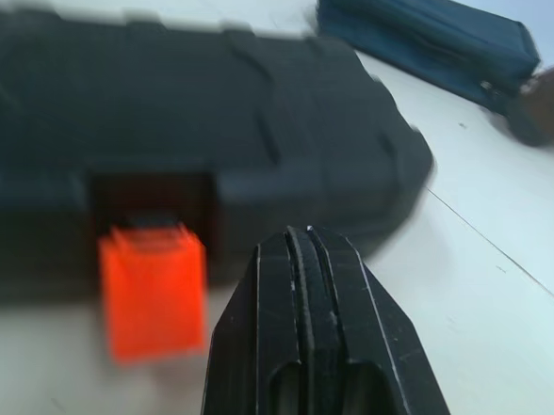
Query: Is it the surface at (338,218) or the latch at (153,291) that's farther from the camera?
(A) the latch at (153,291) (B) the surface at (338,218)
Result: B
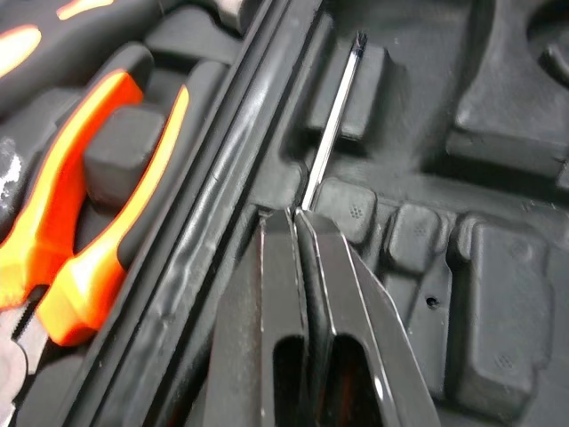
Query: Is it the surface at (320,261) or the screwdriver shaft at (331,133) that's farther from the camera?
(A) the screwdriver shaft at (331,133) (B) the surface at (320,261)
Result: A
